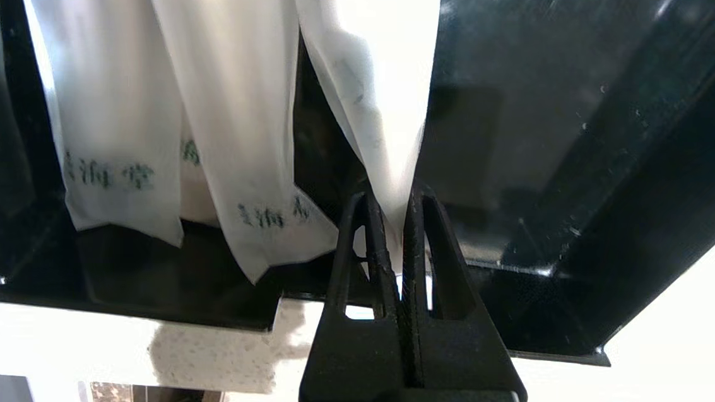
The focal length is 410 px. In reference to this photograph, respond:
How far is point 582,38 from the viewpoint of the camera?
0.126 m

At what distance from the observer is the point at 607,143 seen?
146 millimetres

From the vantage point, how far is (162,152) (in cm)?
12.4

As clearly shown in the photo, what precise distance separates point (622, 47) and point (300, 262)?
0.406ft

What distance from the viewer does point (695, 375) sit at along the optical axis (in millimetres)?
266

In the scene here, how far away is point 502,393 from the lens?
0.069 m

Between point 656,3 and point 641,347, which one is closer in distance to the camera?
point 656,3

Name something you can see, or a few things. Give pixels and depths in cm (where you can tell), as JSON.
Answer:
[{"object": "drawer floor", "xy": [551, 139], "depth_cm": 14.6}, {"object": "white packet", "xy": [368, 93]}]

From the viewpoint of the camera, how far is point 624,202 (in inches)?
5.92

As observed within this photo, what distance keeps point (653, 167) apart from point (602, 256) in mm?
37

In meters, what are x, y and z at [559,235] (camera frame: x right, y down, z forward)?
(0.084, 0.014, 0.171)

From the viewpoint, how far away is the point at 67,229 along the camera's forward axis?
12.9 centimetres

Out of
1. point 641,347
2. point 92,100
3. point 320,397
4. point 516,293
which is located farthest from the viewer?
point 641,347

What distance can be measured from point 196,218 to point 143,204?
0.020 meters

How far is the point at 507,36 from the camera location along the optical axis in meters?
0.125

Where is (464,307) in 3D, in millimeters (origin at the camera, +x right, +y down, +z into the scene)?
(23, 23, 90)

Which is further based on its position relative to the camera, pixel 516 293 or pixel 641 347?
pixel 641 347

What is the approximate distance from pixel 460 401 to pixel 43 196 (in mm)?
127
